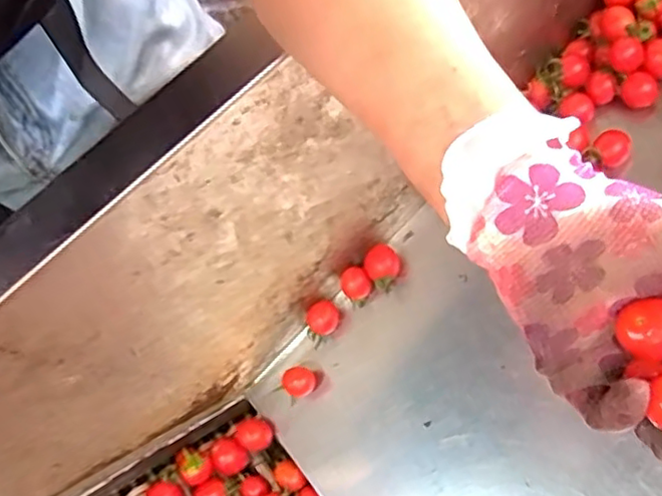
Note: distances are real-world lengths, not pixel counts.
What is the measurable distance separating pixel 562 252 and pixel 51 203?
287 mm

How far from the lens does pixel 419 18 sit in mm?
298

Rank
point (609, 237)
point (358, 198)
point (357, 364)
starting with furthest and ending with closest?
point (357, 364)
point (358, 198)
point (609, 237)

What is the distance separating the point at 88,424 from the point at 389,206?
278mm

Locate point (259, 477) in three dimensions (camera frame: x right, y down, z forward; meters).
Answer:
(-0.060, 0.199, 0.550)

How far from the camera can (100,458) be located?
0.531 metres

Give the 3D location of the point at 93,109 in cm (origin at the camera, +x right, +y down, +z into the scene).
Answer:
(-17.5, -10.2, 55.2)

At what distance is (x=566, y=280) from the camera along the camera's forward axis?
0.813 feet

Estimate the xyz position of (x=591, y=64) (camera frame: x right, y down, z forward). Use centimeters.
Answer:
(20.7, -14.5, 49.8)

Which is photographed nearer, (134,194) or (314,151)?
(134,194)

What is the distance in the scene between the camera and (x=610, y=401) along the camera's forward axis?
0.239 metres

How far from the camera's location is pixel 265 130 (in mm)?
405

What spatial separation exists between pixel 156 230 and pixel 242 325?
133 mm

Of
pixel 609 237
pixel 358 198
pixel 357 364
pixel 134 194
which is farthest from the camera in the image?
pixel 357 364

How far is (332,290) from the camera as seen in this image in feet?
1.847

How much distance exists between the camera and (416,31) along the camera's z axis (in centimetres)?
29.6

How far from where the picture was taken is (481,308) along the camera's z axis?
19.93 inches

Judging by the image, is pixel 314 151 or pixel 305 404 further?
pixel 305 404

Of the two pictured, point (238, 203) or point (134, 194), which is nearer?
point (134, 194)

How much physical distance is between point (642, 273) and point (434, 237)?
30.6 centimetres

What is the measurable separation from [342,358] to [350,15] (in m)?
0.318

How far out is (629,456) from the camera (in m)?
0.415
